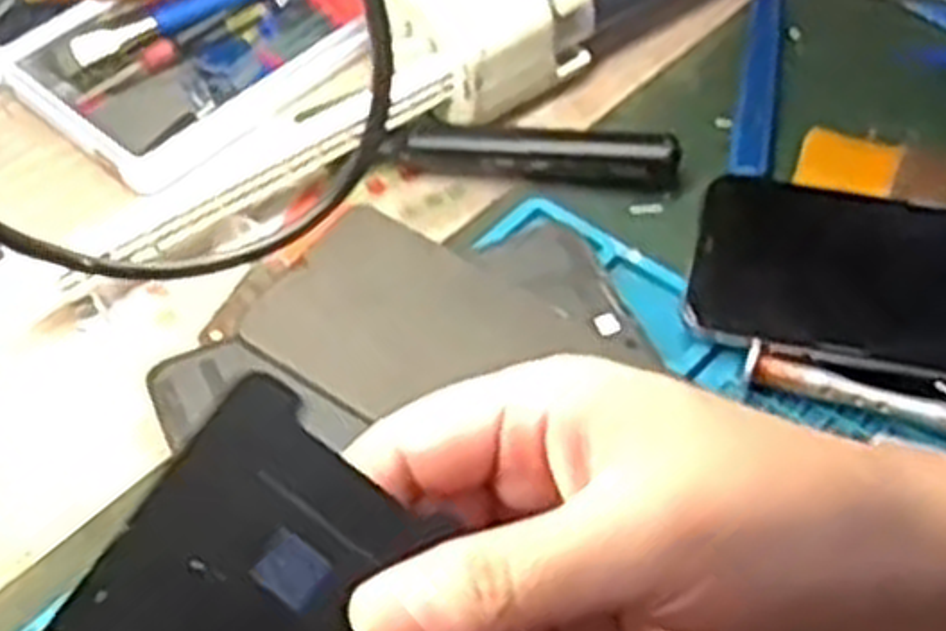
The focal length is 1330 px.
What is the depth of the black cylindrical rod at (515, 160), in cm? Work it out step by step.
Opposite edges: (383, 150), (682, 166)
Actual size ≈ 10.9 cm
Size in pixels = √((682 − 383)² + (166 − 150)²) = 299 px
Distance = focal length × actual size / size in pixels = 1330 × 10.9 / 299 = 48.5 cm
